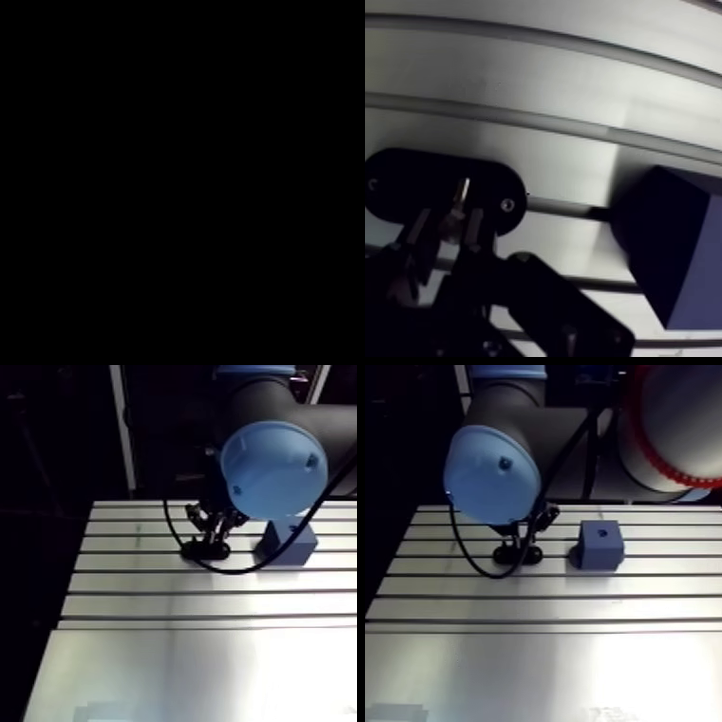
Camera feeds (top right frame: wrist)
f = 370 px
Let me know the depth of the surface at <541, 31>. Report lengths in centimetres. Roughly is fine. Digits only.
20

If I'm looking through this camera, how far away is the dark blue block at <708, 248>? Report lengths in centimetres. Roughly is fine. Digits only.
16

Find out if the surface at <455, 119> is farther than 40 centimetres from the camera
No.

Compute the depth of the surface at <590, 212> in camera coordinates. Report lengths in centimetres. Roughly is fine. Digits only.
23

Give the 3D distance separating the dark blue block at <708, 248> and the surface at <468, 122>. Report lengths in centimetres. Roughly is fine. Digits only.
15

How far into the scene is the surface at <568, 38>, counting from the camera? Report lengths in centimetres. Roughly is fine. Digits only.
21

